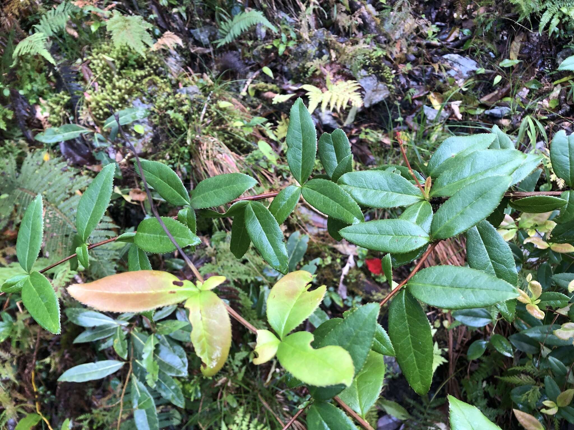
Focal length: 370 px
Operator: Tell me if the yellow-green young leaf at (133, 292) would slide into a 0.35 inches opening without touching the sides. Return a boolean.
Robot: False
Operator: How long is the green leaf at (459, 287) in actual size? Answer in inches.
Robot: 2.6 inches
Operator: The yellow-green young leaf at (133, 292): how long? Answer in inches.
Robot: 2.7 inches
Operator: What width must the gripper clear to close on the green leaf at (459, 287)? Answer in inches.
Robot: 1.0 inches
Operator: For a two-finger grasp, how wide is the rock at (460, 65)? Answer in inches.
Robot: 1.9 inches
